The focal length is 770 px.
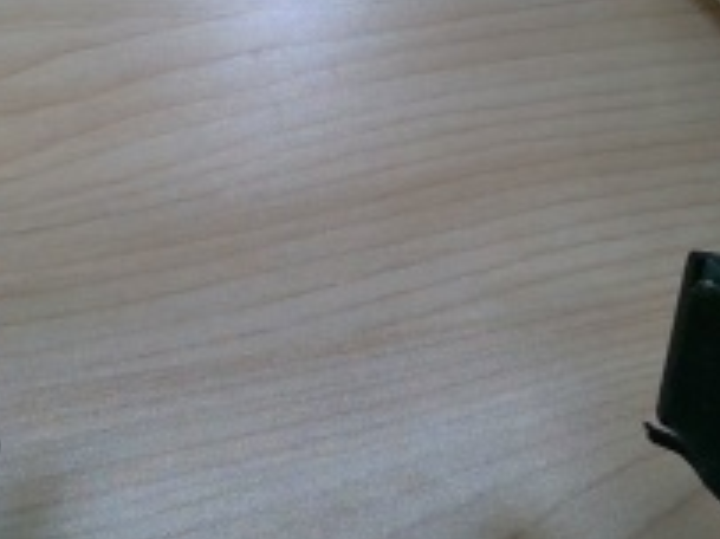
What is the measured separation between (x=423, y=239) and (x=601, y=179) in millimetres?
41

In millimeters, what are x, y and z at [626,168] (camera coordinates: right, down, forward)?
(51, -20, 160)

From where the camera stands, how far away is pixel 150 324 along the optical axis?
0.118m

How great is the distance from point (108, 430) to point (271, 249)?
42 millimetres

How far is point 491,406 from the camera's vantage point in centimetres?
12.1

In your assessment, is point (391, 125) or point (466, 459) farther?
point (391, 125)

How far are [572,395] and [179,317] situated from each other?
2.47 inches

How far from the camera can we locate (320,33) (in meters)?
0.169

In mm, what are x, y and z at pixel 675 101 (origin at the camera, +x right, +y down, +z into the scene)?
(67, -36, 176)

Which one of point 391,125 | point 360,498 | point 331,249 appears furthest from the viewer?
point 391,125

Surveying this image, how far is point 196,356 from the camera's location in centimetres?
11.6

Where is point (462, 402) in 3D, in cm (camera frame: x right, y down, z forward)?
(1.5, 2.0, 12.1)

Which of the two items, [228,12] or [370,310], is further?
[228,12]

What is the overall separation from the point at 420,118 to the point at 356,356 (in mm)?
58

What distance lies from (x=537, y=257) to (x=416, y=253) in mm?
22

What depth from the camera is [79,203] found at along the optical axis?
0.129 m

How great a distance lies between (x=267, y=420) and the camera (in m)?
0.112

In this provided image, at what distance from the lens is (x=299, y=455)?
0.361 ft

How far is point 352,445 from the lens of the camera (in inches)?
4.44

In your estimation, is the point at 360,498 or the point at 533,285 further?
the point at 533,285

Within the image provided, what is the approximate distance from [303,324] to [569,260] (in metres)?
0.050

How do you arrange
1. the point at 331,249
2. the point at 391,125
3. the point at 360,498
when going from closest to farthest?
1. the point at 360,498
2. the point at 331,249
3. the point at 391,125

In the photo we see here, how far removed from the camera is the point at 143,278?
123 mm
